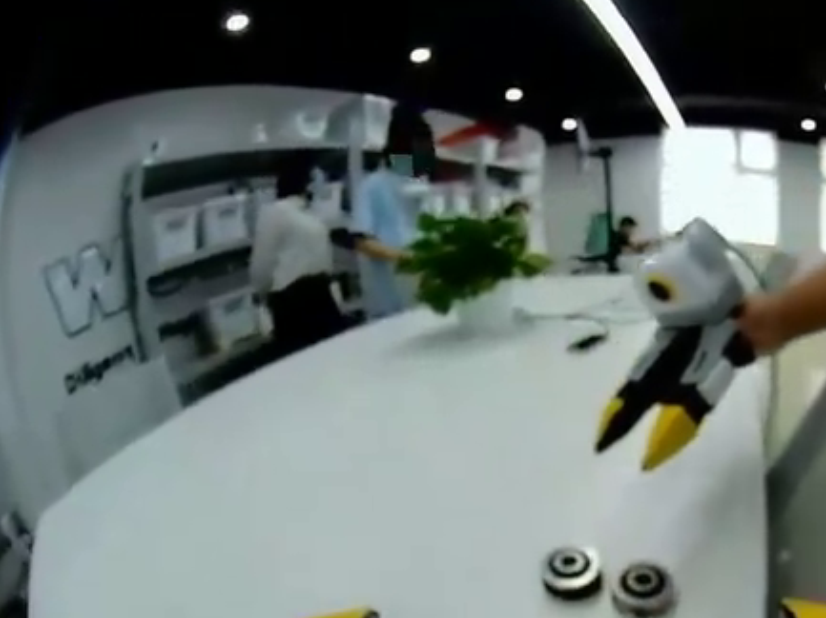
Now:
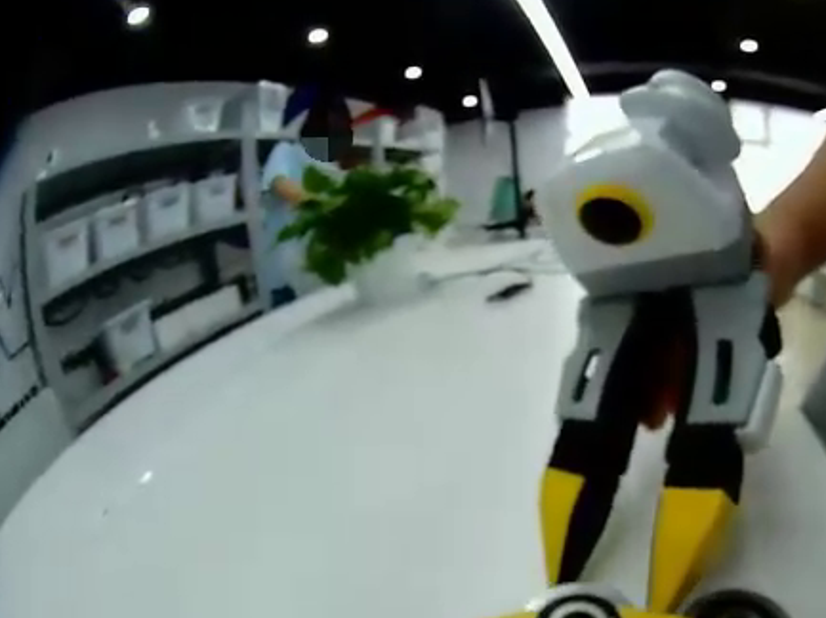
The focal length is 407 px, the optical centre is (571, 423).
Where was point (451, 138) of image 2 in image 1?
[550, 159]
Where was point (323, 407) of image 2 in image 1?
[438, 423]
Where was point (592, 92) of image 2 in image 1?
[688, 123]
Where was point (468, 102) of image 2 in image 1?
[567, 125]
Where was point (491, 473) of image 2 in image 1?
[547, 484]
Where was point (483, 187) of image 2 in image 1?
[579, 217]
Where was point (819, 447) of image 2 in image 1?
[761, 496]
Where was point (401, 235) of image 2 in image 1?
[502, 279]
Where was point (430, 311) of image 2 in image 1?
[521, 351]
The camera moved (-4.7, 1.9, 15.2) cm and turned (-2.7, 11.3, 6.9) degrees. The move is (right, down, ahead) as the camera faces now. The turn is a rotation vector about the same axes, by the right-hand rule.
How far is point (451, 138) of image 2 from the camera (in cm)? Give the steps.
Same point in image 1: (550, 159)
Lens distortion: too large to triangulate
Estimated depth: about 393.2 cm
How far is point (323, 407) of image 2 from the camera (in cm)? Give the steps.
Same point in image 1: (438, 423)
Lens distortion: too large to triangulate
Estimated depth: about 32.3 cm
